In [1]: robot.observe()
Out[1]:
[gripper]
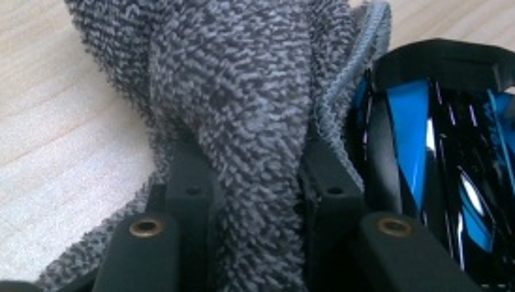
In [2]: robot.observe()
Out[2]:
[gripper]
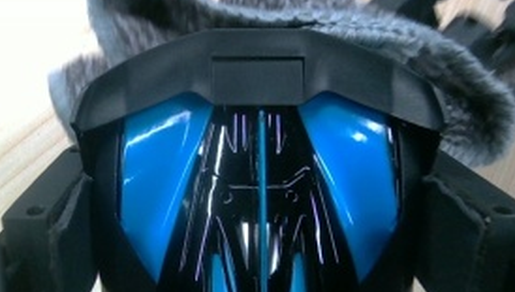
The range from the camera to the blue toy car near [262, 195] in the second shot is 75 mm.
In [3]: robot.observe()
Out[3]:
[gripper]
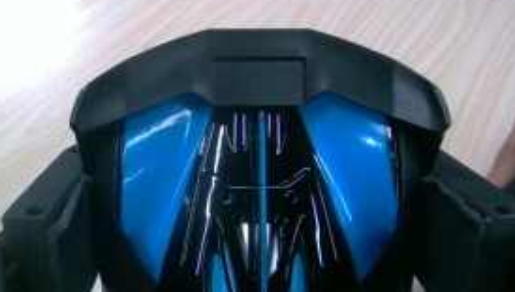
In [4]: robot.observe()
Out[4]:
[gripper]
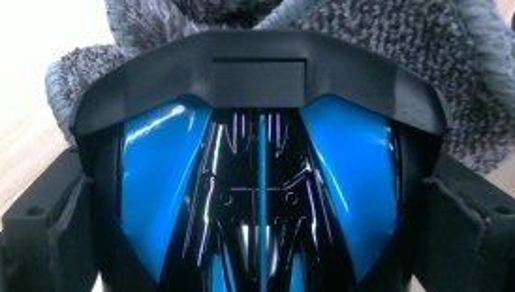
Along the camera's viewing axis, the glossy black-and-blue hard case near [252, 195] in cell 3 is 77 mm out.
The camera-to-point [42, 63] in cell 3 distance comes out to 261 mm.
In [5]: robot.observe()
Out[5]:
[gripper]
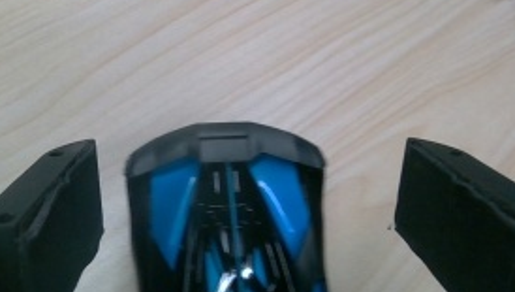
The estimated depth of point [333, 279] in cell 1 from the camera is 75 mm.
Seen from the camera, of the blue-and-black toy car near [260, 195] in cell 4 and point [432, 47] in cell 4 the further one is point [432, 47] in cell 4.
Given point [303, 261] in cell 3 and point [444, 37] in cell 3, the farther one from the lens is point [444, 37] in cell 3.
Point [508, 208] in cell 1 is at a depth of 109 mm.
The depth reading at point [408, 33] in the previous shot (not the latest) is 102 mm.
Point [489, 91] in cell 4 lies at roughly 105 mm from the camera.
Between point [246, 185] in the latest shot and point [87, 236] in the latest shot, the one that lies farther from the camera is point [246, 185] in the latest shot.
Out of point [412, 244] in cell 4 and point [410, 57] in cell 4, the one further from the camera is point [410, 57] in cell 4.
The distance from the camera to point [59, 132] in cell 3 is 237 mm.
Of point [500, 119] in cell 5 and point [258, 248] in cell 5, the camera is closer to point [258, 248] in cell 5.
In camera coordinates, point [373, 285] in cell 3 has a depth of 80 mm.
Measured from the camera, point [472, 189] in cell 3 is 76 mm away.
